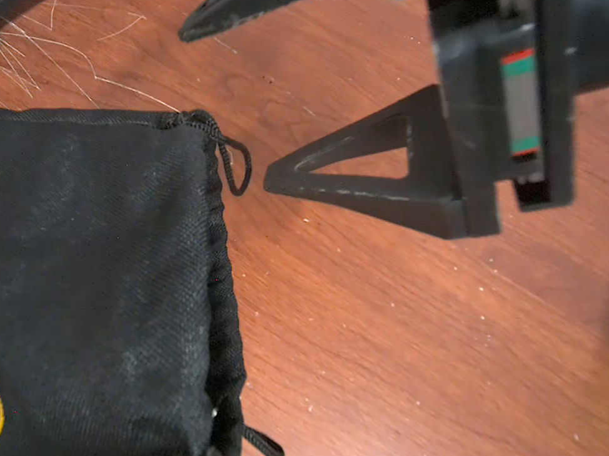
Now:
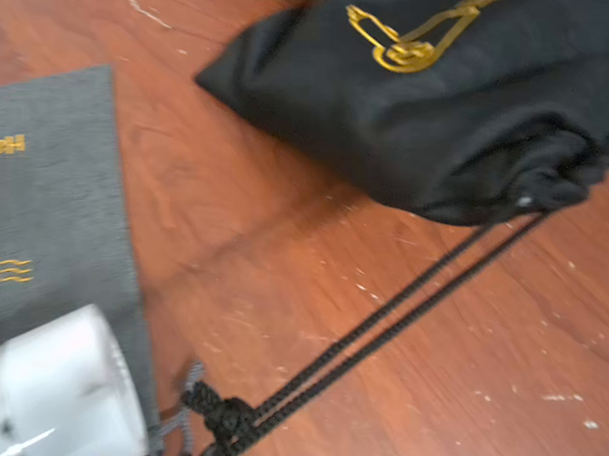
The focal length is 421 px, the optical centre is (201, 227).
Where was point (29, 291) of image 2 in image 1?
out of view
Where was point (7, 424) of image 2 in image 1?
out of view
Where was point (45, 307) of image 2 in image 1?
out of view
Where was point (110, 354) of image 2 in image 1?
out of view
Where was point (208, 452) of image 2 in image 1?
on the gripper
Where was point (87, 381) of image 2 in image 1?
out of view
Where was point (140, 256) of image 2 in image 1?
out of view
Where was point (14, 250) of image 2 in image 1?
out of view
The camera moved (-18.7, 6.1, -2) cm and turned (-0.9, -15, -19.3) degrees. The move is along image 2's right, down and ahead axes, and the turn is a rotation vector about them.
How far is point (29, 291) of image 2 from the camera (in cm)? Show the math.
In image 1: out of view, so can't triangulate
Depth by eye ~ 24.1 cm
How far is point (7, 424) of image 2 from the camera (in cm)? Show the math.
In image 1: out of view, so can't triangulate
Depth by eye ~ 15.5 cm
